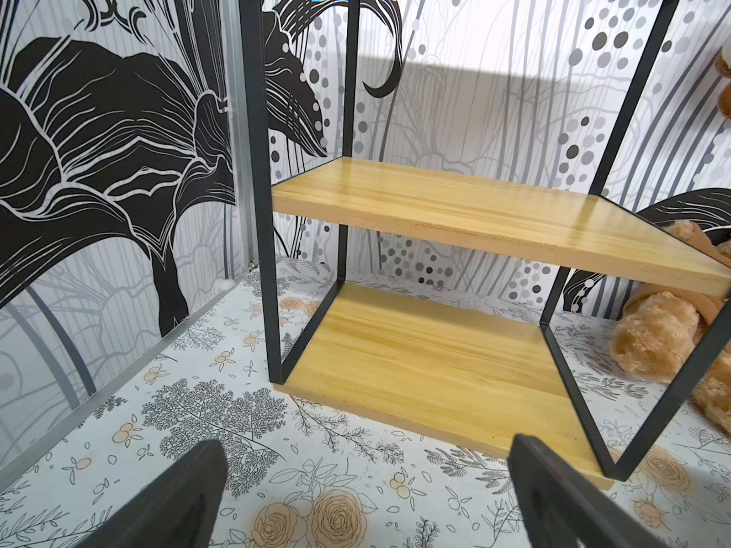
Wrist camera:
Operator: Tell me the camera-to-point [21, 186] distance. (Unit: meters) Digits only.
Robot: 0.232
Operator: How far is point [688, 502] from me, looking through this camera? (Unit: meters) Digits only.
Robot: 0.254
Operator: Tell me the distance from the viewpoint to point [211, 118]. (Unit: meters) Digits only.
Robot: 0.418
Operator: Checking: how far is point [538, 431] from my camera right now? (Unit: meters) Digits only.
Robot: 0.276
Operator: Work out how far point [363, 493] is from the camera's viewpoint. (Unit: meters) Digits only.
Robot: 0.224
